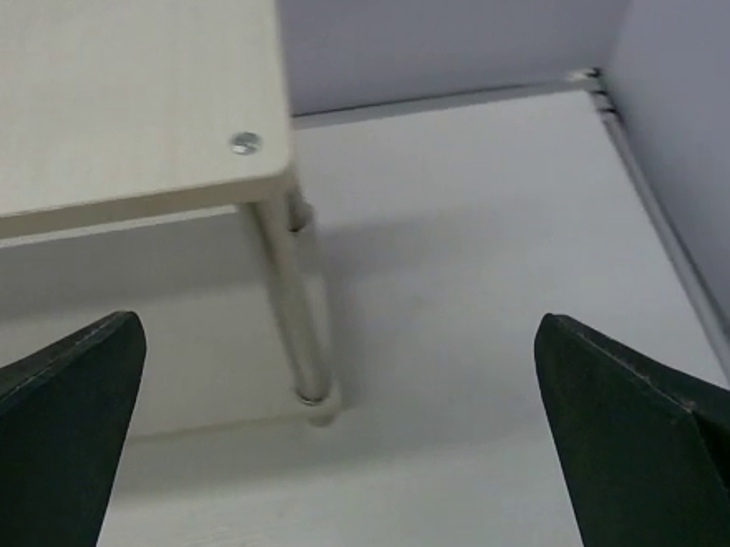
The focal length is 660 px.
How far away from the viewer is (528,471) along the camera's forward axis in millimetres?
537

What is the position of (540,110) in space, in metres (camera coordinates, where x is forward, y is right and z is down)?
(0.736, 0.197, -0.185)

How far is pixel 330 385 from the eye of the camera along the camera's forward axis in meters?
0.494

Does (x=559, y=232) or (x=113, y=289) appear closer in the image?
(x=113, y=289)

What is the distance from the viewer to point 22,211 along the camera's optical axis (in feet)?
0.821

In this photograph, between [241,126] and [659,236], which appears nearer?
[241,126]

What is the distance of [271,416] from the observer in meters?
0.498

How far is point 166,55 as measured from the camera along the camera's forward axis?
11.48 inches

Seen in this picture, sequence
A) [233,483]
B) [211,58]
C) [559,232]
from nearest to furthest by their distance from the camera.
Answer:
[211,58]
[233,483]
[559,232]

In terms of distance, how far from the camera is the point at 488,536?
1.683 feet

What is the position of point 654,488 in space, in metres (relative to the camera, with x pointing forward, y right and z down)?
(0.095, 0.041, 0.030)

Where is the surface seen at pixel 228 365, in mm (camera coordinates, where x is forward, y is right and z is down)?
(518, -109, 72)

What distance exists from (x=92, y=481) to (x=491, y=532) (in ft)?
1.474

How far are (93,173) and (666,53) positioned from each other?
0.583 m

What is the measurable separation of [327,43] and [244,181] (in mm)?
462

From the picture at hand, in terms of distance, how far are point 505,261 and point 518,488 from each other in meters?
0.210

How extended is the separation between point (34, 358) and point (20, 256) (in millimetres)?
528

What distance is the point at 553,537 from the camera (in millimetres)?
512

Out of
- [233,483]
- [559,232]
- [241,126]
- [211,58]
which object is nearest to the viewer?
[241,126]

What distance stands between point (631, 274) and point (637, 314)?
0.042 m

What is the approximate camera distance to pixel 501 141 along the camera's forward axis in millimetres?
712

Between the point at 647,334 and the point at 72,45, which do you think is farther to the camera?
the point at 647,334

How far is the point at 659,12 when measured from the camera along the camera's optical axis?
2.083 ft
